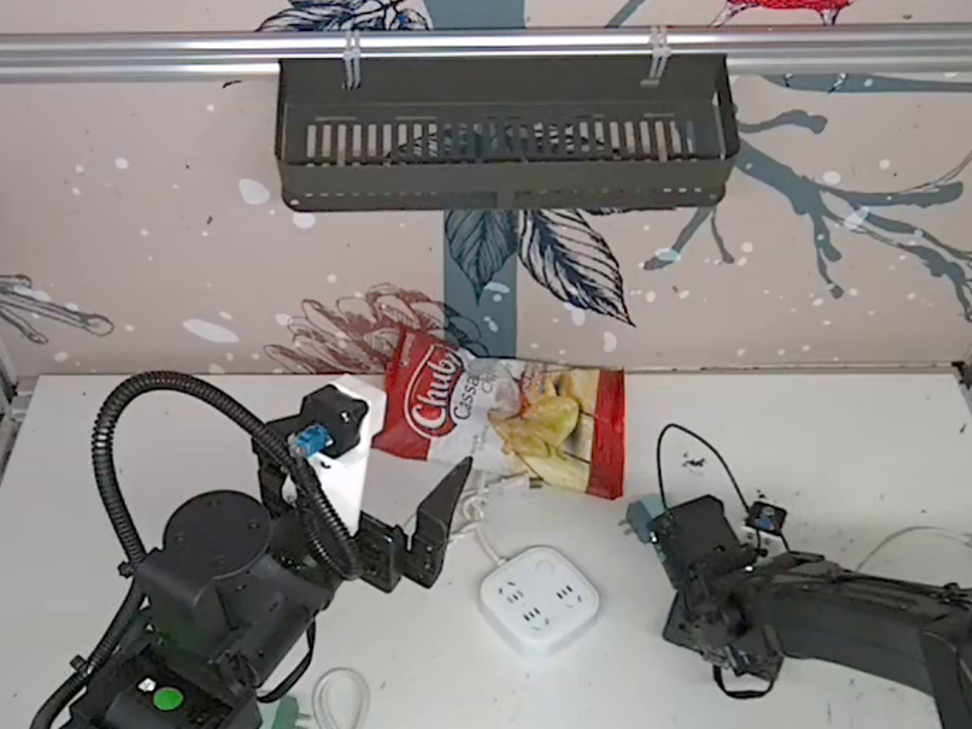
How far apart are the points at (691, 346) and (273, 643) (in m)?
0.81
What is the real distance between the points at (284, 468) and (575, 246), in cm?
61.9
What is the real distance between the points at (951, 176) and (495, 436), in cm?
54.5
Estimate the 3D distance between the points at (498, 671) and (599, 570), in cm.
15.5
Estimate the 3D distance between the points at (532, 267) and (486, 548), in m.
0.34
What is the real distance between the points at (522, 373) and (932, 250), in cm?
47.5
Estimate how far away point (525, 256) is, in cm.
116.1
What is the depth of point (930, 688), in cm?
54.5
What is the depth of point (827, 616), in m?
0.66
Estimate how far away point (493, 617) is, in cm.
100.2
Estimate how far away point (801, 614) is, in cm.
68.3
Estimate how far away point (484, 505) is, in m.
1.09
